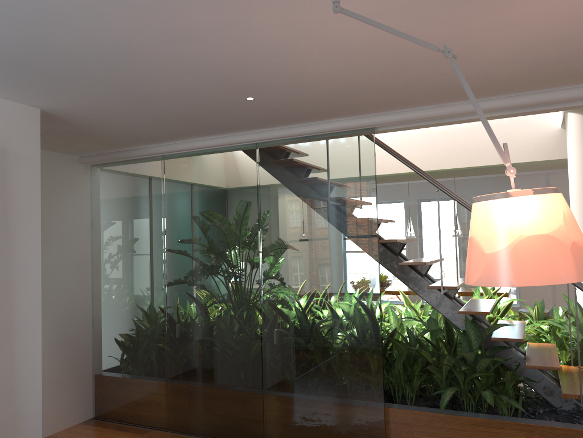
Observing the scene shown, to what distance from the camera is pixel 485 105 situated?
3.05m

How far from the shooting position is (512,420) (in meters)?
3.15

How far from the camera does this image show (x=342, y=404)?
11.4 feet

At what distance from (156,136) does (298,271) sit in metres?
1.47

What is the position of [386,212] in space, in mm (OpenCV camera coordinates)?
(1111, -77, 5916)

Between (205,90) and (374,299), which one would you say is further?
(374,299)

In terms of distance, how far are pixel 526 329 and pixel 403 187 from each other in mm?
2113

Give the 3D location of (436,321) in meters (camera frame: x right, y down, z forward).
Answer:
(1.15, 0.81, 4.00)

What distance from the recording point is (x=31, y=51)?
2.12 m

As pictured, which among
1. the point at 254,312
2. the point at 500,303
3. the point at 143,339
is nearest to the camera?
the point at 254,312

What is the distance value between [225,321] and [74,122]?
180 cm

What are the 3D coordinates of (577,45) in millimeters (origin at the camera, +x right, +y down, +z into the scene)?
(1272, -769, 2246)

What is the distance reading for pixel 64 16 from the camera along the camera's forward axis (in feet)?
5.97

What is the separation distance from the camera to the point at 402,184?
5.84 meters

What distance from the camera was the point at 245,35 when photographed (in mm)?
2024

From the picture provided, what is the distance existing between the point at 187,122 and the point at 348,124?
3.58 feet

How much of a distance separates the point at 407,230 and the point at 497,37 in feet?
12.5

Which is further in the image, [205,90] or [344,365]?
[344,365]

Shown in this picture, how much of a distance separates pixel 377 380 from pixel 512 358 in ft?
3.17

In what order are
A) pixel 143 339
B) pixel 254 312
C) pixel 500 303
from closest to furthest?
pixel 254 312
pixel 143 339
pixel 500 303

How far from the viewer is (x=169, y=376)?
413 centimetres

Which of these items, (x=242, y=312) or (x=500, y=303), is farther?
(x=500, y=303)

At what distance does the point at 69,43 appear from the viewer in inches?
80.9
